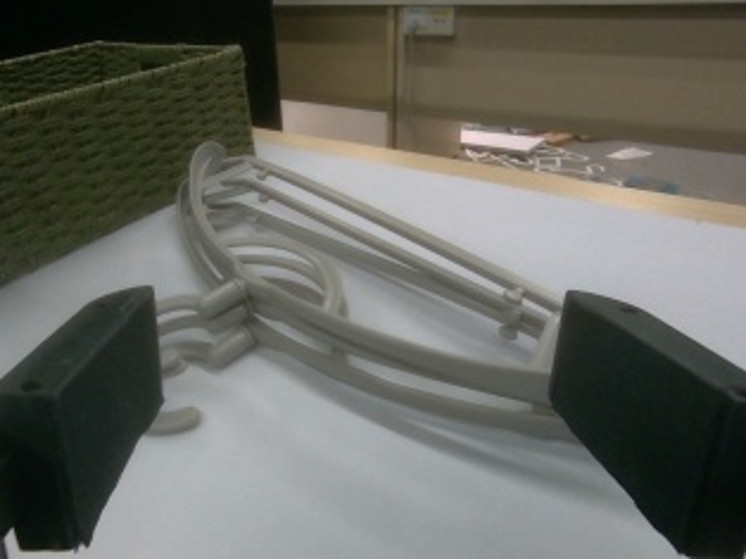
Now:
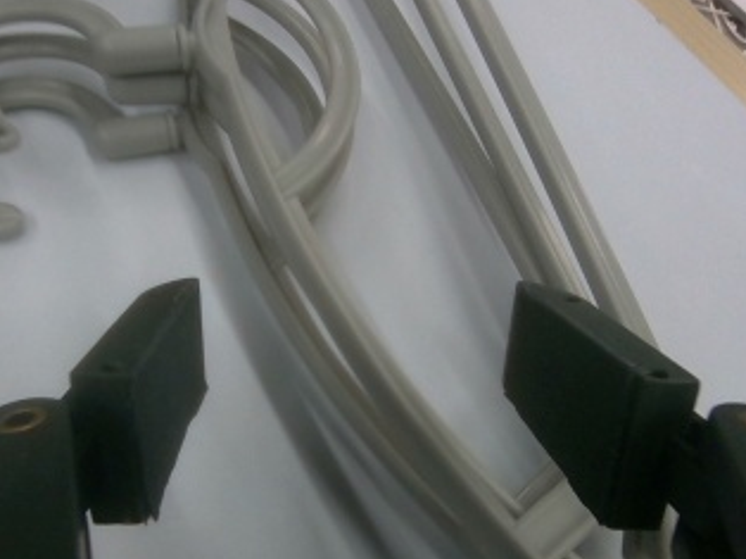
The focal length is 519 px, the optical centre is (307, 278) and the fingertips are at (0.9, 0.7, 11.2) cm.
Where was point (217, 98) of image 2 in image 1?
[265, 304]
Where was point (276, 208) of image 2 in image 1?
[332, 320]
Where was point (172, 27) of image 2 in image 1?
[230, 282]
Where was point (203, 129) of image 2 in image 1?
[262, 327]
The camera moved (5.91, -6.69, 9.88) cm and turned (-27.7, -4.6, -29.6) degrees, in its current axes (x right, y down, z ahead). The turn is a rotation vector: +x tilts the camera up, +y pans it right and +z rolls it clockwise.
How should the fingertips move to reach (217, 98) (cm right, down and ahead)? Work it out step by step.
In image 1: (265, 304)
Lens distortion: small
With the camera's turn undone = (265, 304) rotated by (27.7, 4.6, 29.6) degrees = (365, 34)
Disparity in x = 365 − 217 = 148 px
Pixels from centre = 365 − 307 = 58 px
Depth = (focal length × move right − pixels from centre × move ahead) ÷ disparity = (519 × 5.91 − 58 × 9.88) ÷ 148 = (3067.29 − 573.04) ÷ 148 = 2494.25 ÷ 148 = 16.9 cm
Right of the camera = (x − centre x) × depth ÷ focal length = (217 − 307) × 16.9 ÷ 519 = -2.9 cm
Down from the camera = (y − centre y) × depth ÷ focal length = (98 − 278) × 16.9 ÷ 519 = -5.9 cm
Offset = (right, down, depth) − fingertips = (-2.9, -5.9, 16.9) − (0.9, 0.7, 11.2) = (-3.8, -6.6, 5.7) cm
Between the fingers? no
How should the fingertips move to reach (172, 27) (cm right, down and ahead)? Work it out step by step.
In image 1: (230, 282)
Lens distortion: small
With the camera's turn undone = (230, 282) rotated by (27.7, 4.6, 29.6) degrees = (343, -11)
Disparity in x = 343 − 172 = 171 px
Pixels from centre = 343 − 307 = 36 px
Depth = (focal length × move right − pixels from centre × move ahead) ÷ disparity = (519 × 5.91 − 36 × 9.88) ÷ 171 = (3067.29 − 355.68) ÷ 171 = 2711.61 ÷ 171 = 15.9 cm
Right of the camera = (x − centre x) × depth ÷ focal length = (172 − 307) × 15.9 ÷ 519 = -4.1 cm
Down from the camera = (y − centre y) × depth ÷ focal length = (27 − 278) × 15.9 ÷ 519 = -7.7 cm
Offset = (right, down, depth) − fingertips = (-4.1, -7.7, 15.9) − (0.9, 0.7, 11.2) = (-5.0, -8.4, 4.7) cm
Between the fingers? no
